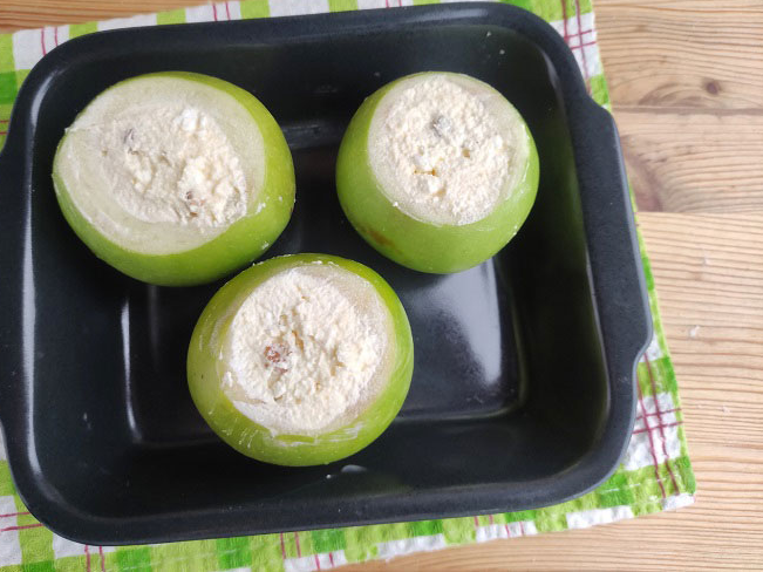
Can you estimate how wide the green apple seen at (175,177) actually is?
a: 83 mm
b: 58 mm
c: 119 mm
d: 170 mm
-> a
